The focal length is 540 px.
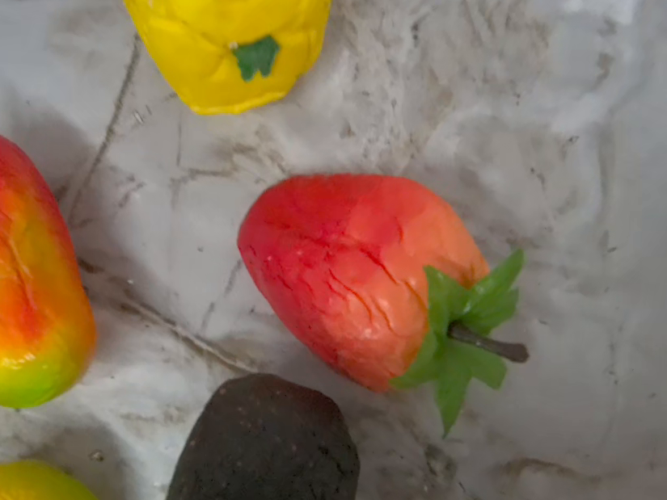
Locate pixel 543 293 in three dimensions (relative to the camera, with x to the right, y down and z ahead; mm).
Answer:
(67, 14, 178)

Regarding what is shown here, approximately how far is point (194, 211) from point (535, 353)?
119mm

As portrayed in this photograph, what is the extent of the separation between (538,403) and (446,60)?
0.115 m

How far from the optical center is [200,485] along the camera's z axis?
0.386 ft

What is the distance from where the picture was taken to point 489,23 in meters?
0.205

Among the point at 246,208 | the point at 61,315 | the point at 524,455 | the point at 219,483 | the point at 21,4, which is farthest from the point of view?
the point at 21,4

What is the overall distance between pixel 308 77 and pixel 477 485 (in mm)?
139

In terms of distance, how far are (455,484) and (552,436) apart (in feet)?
0.108

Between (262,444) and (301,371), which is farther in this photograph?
(301,371)

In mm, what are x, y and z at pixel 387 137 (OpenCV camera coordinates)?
(18, -36, 192)

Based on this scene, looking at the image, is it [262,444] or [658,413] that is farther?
[658,413]

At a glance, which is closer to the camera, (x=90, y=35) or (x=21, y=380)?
(x=21, y=380)

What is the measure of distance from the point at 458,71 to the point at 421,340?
4.27 inches

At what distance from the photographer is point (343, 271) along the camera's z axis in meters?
0.133

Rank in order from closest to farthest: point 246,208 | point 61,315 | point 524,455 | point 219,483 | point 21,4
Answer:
1. point 219,483
2. point 61,315
3. point 524,455
4. point 246,208
5. point 21,4

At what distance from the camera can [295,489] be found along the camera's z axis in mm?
118

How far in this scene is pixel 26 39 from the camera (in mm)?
201

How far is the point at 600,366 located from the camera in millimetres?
171

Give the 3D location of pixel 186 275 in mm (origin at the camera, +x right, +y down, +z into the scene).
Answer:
(-49, 8, 178)

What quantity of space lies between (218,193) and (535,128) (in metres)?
0.111

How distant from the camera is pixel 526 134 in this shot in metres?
0.193

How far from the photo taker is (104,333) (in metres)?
0.172

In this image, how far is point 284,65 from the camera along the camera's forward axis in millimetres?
169
